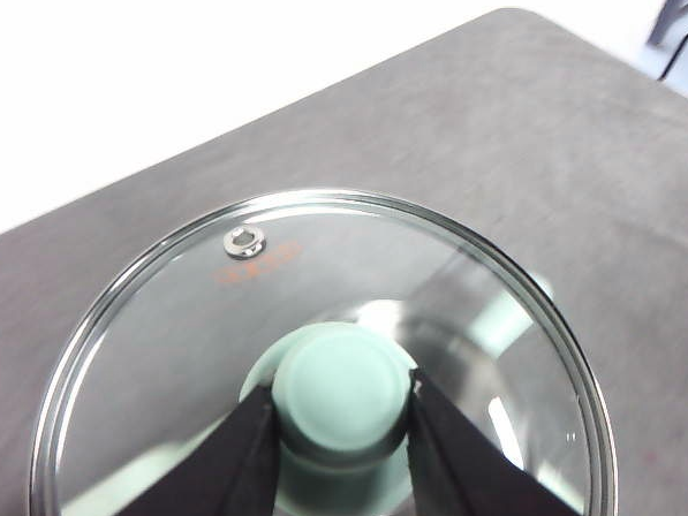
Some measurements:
Which of the two, point (484, 331) or point (111, 429), is further from the camera? Return JSON.
=> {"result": "point (484, 331)"}
Out of point (125, 149) and point (401, 494), which is closer in? Return JSON.
=> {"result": "point (401, 494)"}
depth from camera for point (682, 298)
I need it in centimetres. Return JSON.
=> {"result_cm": 50.8}
Looking at this photo, what's the depth of point (662, 251) (centimetres)? Return JSON.
=> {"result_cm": 54.1}
From this vantage point, how far off is point (613, 245) (centimetres)? Return JSON.
=> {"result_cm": 54.3}
